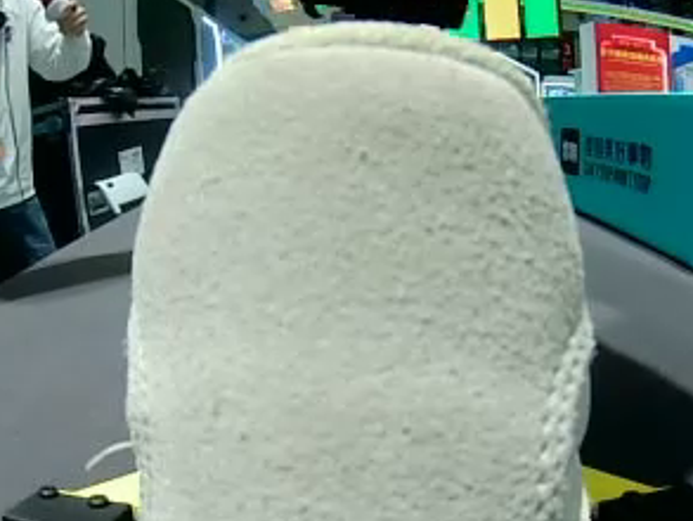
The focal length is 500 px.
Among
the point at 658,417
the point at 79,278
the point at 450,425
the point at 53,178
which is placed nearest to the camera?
the point at 450,425

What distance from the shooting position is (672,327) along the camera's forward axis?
245mm

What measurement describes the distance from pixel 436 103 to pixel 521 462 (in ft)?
0.13

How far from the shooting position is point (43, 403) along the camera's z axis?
0.683 feet

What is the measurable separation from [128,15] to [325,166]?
5.40 m

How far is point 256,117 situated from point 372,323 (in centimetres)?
2.5

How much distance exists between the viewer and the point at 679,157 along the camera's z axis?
1.105 ft

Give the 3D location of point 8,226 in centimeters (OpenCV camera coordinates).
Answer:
(-89.2, -10.0, 110.5)

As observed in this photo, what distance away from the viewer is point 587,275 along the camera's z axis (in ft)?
1.12

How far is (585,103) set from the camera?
0.50 meters

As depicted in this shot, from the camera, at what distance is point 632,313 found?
0.27 meters

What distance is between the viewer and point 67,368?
0.805 ft

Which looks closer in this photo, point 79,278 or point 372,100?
point 372,100

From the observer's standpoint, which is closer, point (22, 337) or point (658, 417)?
point (658, 417)

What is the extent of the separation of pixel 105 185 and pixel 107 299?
6.136 feet

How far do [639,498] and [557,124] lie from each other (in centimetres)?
59.0

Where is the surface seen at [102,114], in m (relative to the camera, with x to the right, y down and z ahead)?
(-1.064, -0.643, 1.948)

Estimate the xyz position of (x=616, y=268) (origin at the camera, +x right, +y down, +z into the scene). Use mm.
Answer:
(208, 5, 349)

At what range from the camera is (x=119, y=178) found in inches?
82.38

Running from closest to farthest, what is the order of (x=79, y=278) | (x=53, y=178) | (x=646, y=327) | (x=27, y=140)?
1. (x=646, y=327)
2. (x=79, y=278)
3. (x=27, y=140)
4. (x=53, y=178)

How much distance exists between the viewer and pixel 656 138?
14.47 inches

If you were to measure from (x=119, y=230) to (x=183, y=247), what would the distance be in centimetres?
63.2
